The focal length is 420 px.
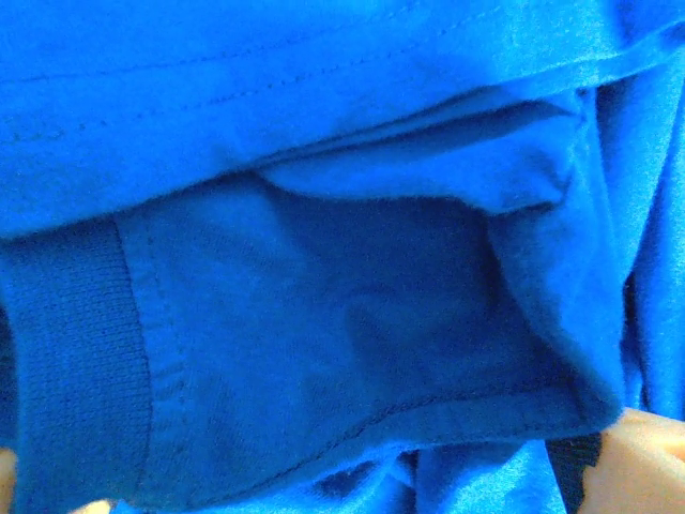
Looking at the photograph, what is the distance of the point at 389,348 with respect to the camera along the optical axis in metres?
0.098

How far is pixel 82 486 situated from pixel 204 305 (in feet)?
0.129

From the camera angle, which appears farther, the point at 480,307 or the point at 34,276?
the point at 480,307

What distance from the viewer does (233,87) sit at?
0.083 meters

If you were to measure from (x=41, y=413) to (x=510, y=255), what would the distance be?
9.2cm

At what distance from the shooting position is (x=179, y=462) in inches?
3.21

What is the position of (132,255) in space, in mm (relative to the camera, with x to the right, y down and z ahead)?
(-41, -1, 85)

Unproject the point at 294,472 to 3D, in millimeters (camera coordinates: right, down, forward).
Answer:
(-9, 45, 88)

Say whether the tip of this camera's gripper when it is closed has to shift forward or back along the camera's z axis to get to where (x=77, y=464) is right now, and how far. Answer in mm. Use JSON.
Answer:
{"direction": "back", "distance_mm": 18}

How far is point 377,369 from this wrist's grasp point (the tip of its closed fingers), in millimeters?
13

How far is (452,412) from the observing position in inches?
3.65

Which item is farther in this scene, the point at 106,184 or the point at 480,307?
the point at 480,307

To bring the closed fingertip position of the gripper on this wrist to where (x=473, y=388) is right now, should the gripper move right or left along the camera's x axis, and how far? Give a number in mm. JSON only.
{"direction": "right", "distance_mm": 30}

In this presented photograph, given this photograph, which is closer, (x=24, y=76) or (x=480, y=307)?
(x=24, y=76)

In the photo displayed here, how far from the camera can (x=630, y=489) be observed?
69 mm

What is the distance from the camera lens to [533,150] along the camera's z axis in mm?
84

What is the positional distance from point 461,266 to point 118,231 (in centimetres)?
7.5

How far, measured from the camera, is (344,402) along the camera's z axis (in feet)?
0.309

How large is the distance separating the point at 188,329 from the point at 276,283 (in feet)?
0.068

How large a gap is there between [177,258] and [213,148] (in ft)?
0.080

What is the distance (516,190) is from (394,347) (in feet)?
0.142

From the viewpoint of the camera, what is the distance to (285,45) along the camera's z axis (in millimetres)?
84

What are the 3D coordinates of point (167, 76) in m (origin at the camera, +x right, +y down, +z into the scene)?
(-0.032, -0.035, 0.080)

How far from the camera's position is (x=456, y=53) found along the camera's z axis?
0.084 m

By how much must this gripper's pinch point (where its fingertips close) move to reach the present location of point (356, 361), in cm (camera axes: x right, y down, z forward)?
(0.4, -1.1, 0.3)
